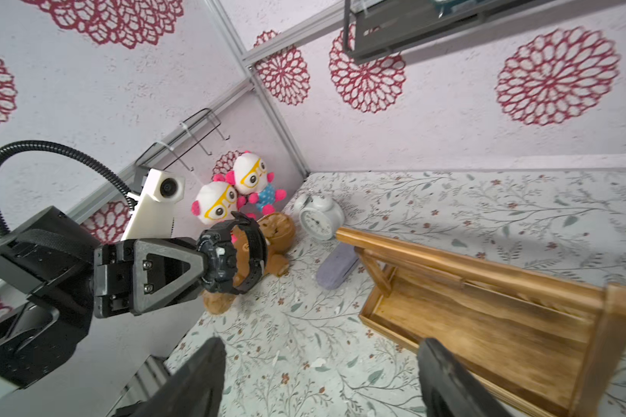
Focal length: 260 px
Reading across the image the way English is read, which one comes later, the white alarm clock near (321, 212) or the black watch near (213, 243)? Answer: the white alarm clock
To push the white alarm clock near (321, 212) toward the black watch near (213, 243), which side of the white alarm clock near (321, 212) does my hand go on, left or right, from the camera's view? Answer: right
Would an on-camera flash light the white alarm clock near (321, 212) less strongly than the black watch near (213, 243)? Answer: yes
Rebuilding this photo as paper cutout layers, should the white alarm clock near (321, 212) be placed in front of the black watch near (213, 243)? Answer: no
